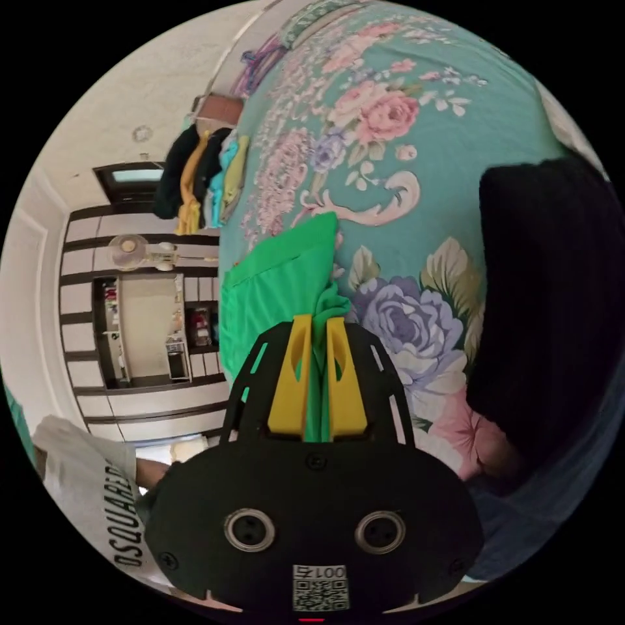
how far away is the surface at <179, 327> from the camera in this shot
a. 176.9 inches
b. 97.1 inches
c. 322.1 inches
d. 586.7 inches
b

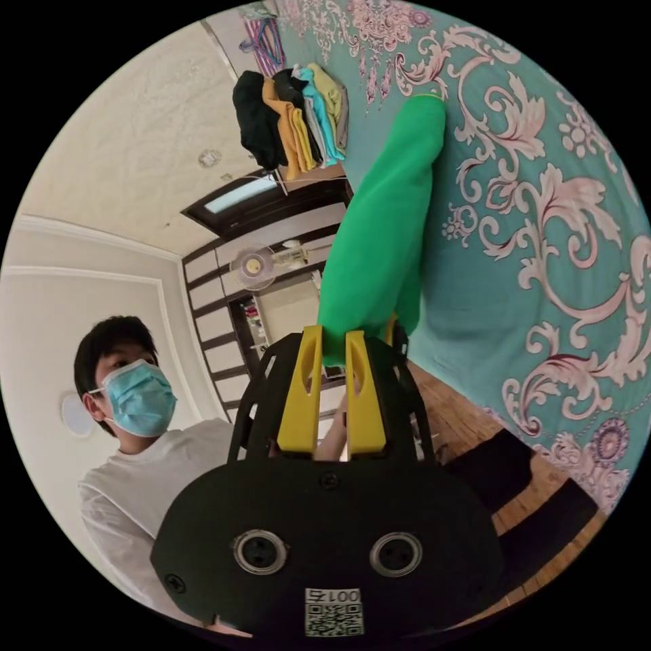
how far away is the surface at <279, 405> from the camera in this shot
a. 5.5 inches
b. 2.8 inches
b

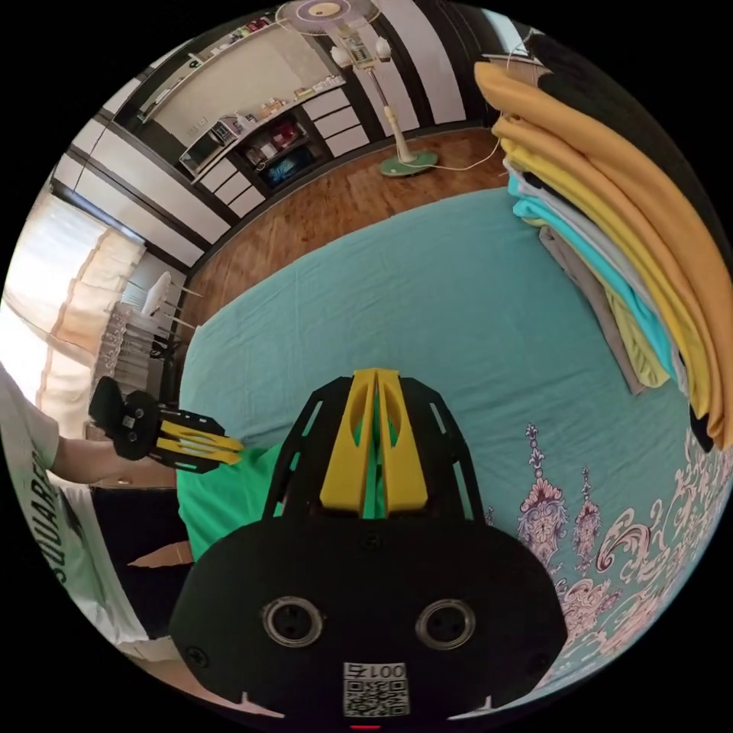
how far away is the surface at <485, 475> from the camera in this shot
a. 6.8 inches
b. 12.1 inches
a

